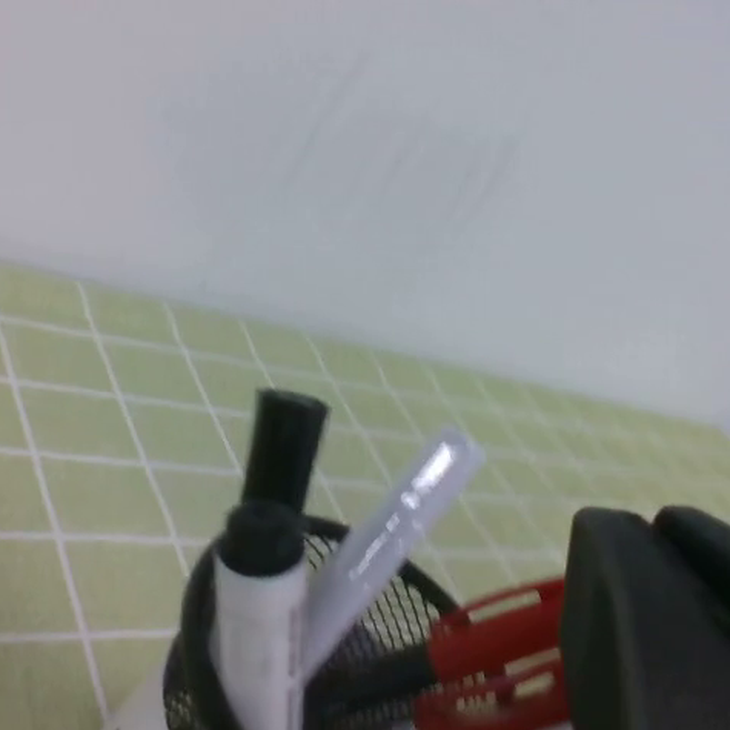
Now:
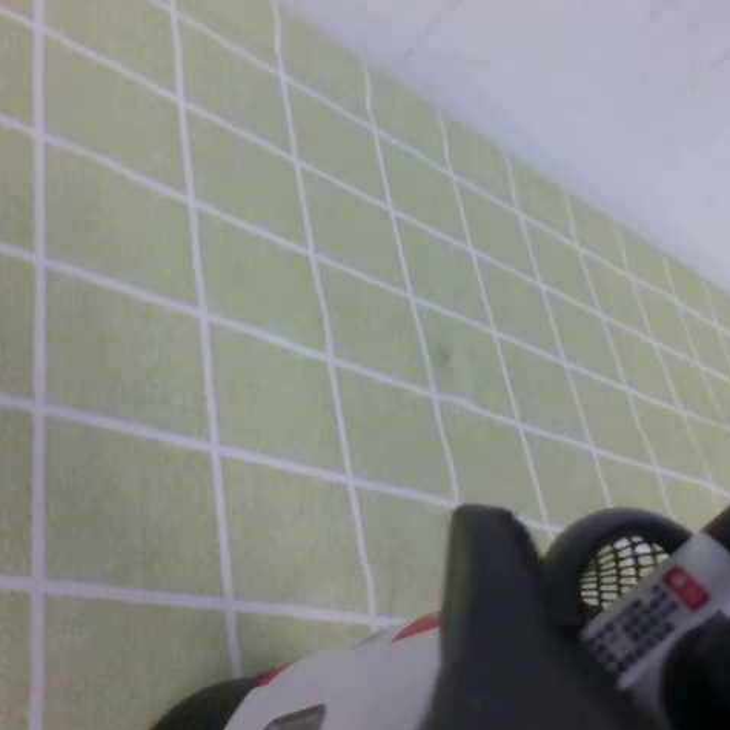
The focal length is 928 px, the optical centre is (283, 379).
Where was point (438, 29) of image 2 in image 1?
[217, 264]
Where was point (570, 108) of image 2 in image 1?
[345, 288]
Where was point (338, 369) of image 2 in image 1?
[185, 546]
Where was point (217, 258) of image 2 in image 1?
[63, 490]
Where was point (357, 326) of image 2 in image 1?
[196, 508]
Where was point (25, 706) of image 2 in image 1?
out of view
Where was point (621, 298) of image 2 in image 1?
[439, 420]
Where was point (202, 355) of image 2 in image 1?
[62, 567]
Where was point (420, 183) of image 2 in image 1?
[234, 381]
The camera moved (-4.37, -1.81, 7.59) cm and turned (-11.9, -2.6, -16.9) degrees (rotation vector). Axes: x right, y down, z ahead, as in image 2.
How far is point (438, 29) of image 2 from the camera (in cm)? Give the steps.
In image 1: (217, 264)
Lens distortion: small
With the camera's turn undone = (217, 264) rotated by (11.9, 2.6, 16.9) degrees = (324, 54)
Disparity in x = 324 - 438 = -114 px
Pixels from centre = 324 - 283 = 41 px
Depth = (focal length * move right - pixels from centre * move ahead) / disparity = (928 * (-4.37) - 41 * 7.59) / (-114) = (-4055.36 - 311.19) / (-114) = -4366.55 / (-114) = 38.3 cm
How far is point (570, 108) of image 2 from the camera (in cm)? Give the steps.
In image 1: (345, 288)
Lens distortion: small
With the camera's turn undone = (345, 288) rotated by (11.9, 2.6, 16.9) degrees = (444, 118)
Disparity in x = 444 - 570 = -126 px
Pixels from centre = 444 - 283 = 161 px
Depth = (focal length * move right - pixels from centre * move ahead) / disparity = (928 * (-4.37) - 161 * 7.59) / (-126) = (-4055.36 - 1221.99) / (-126) = -5277.35 / (-126) = 41.9 cm
